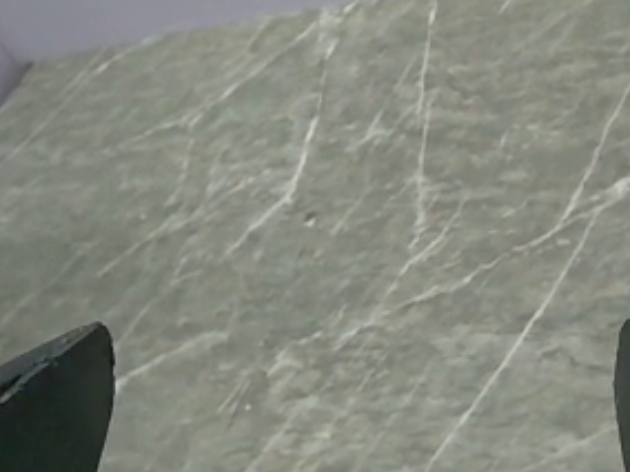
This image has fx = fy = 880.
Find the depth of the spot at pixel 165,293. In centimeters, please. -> About 68.8 cm.
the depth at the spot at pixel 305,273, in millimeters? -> Maybe 635 mm.
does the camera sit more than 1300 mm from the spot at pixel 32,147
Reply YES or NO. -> NO
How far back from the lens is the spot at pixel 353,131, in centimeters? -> I'd estimate 71.9 cm.
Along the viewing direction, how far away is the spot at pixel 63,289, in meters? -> 0.752 m, roughly.
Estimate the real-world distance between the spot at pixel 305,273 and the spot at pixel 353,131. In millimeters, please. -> That's roughly 146 mm.
